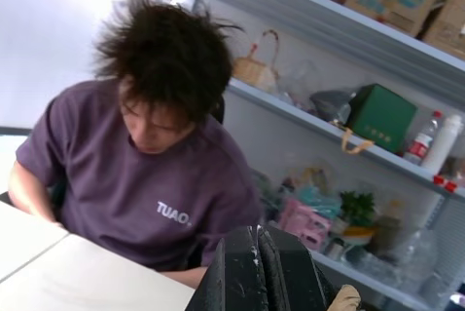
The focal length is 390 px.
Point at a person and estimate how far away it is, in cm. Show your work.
Location: (144, 176)
Edges: (67, 88), (250, 174)
Span in pixels = √((250 − 67)² + (174 − 88)²) = 202 px
True span ≈ 45.0 cm
Depth = focal length × true span ÷ span in pixels = 390 × 45.0 ÷ 202 = 86.9 cm
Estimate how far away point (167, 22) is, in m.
0.62
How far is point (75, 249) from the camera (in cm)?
61.8
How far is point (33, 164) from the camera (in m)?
0.89
